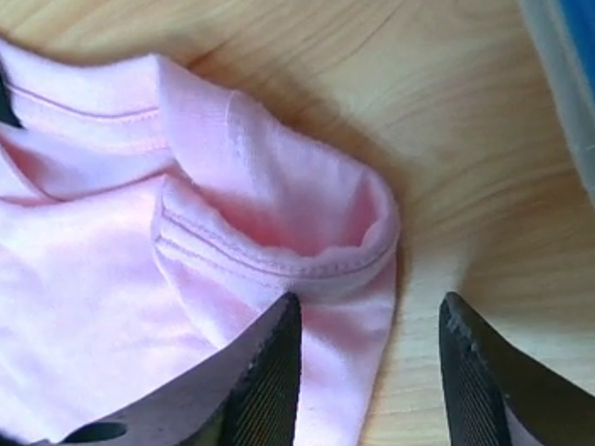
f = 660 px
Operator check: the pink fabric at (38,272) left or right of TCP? left
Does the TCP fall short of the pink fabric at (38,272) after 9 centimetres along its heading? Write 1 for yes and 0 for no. 0
